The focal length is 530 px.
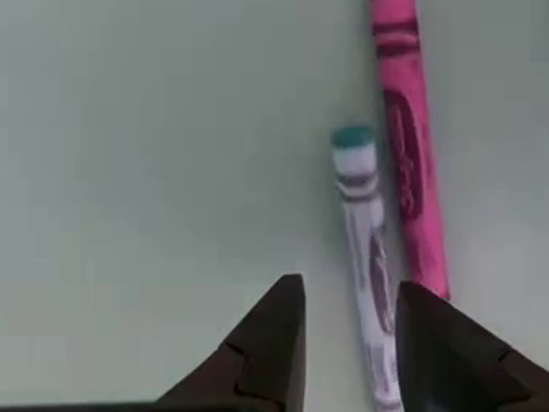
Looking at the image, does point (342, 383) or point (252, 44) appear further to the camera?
point (342, 383)

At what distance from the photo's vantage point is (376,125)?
12.1 cm

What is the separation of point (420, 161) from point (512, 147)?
0.090 feet

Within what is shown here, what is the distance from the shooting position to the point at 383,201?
0.413ft

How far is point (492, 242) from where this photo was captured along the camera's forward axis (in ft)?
0.45

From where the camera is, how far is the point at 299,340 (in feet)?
0.27

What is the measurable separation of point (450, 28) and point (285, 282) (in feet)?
0.22

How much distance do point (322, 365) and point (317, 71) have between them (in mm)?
79

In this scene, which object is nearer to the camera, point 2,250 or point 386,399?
point 2,250

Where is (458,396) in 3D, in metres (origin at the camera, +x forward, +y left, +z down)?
(0.070, -0.025, 0.026)

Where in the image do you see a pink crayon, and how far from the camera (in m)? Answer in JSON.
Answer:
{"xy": [404, 131], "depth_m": 0.117}

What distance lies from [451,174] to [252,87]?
0.175ft

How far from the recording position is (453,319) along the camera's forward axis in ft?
0.27

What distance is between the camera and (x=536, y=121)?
127mm

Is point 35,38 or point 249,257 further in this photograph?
point 249,257

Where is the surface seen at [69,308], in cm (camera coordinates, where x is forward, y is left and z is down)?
(12.6, 4.8, 2.4)

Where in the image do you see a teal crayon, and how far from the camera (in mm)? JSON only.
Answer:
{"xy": [368, 290], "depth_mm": 130}

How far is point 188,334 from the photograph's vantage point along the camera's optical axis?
0.13m

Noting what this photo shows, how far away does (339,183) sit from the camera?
0.12 meters
